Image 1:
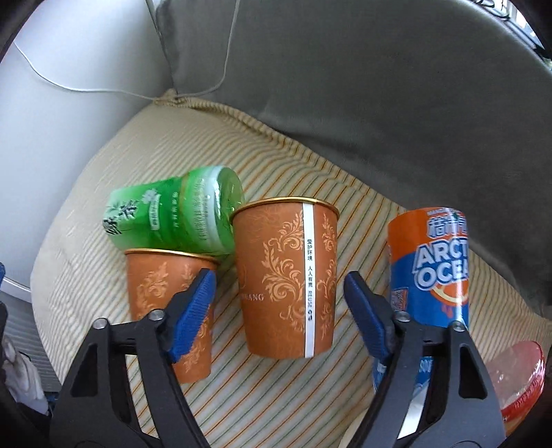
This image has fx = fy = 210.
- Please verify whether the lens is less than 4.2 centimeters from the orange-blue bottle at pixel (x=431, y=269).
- no
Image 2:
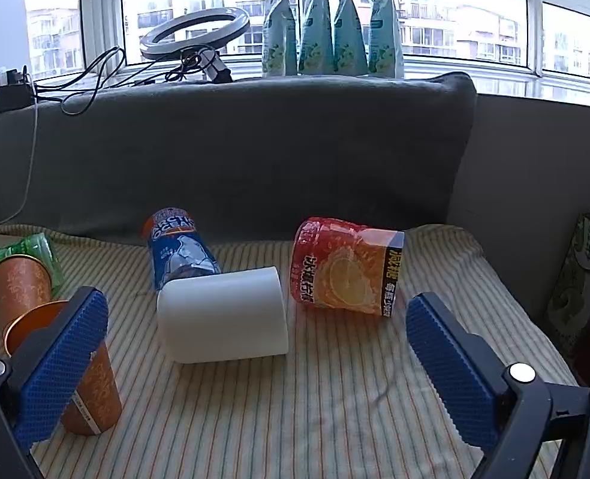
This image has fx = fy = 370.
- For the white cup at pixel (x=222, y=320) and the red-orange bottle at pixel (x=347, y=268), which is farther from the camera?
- the red-orange bottle
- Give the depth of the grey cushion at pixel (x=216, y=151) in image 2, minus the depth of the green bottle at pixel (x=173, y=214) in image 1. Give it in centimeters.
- 34.0 centimeters
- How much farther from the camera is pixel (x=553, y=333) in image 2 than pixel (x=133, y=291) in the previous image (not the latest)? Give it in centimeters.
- 49.6 centimeters
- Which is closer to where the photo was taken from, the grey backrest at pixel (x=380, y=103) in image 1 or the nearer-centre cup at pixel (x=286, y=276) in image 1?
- the nearer-centre cup
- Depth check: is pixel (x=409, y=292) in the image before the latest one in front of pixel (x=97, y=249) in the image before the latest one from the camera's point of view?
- yes
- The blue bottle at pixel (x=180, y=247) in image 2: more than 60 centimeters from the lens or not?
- no
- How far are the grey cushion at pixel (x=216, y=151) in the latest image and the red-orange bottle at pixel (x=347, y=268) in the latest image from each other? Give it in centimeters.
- 25.5 centimeters
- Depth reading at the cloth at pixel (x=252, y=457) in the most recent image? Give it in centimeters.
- 21.7 centimeters
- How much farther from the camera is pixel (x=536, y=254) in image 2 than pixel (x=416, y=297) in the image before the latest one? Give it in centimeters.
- 46.9 centimeters
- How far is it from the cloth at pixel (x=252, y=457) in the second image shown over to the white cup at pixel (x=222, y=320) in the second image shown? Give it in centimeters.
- 10.4 centimeters
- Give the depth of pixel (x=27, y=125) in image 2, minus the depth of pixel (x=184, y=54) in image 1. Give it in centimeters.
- 19.1 centimeters
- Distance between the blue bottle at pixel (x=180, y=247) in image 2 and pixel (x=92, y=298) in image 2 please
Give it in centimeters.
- 25.3 centimeters
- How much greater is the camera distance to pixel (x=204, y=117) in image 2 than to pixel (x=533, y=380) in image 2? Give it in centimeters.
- 38.0 centimeters
